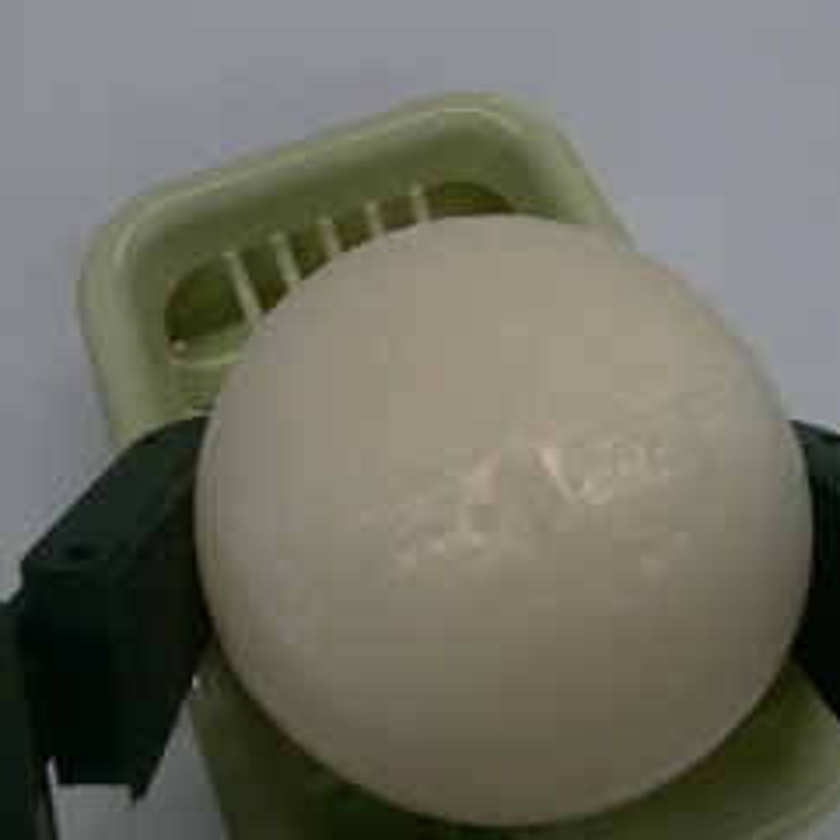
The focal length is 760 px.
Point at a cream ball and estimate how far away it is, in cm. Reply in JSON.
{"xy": [502, 495], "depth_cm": 6.4}
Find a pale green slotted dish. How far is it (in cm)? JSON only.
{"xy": [208, 246], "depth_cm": 12.9}
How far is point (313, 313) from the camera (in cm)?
7.7
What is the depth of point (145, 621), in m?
0.07
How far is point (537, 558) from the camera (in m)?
0.06
